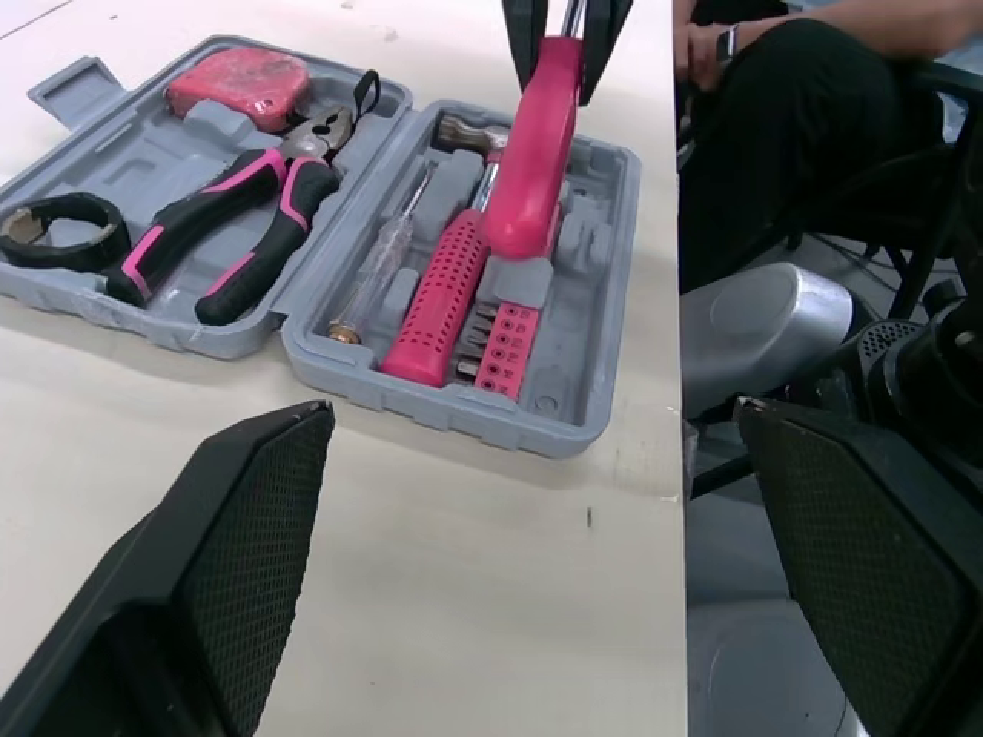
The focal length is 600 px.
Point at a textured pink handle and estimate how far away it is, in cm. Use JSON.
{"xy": [516, 218], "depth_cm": 17.7}
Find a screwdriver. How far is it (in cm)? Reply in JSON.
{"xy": [377, 272], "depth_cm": 24.4}
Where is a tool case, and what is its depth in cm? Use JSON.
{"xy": [131, 154], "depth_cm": 27.2}
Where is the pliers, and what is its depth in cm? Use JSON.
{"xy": [295, 169], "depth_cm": 26.9}
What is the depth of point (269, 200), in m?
0.270
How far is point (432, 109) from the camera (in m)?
0.324
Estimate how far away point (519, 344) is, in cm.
22.7
